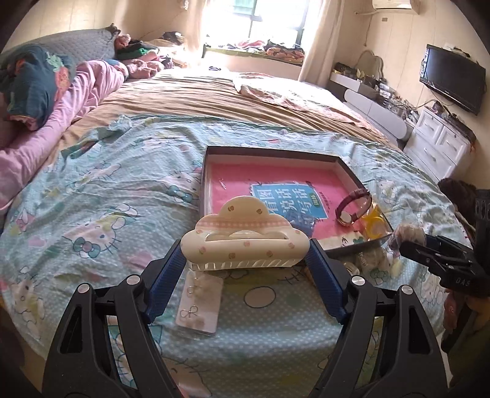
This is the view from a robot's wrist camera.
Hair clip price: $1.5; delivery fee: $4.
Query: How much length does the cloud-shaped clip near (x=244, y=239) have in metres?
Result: 0.070
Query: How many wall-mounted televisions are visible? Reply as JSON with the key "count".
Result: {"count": 1}
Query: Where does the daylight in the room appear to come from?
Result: The window at the back
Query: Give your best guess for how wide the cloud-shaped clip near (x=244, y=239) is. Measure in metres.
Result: 0.044
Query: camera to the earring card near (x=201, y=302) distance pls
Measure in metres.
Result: 0.165
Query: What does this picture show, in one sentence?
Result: A black gripper holds a cream, cloud-shaped clip above a patterned bed in a cluttered bedroom, with a pink-lined tray of small items behind it.
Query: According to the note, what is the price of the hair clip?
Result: $1.5
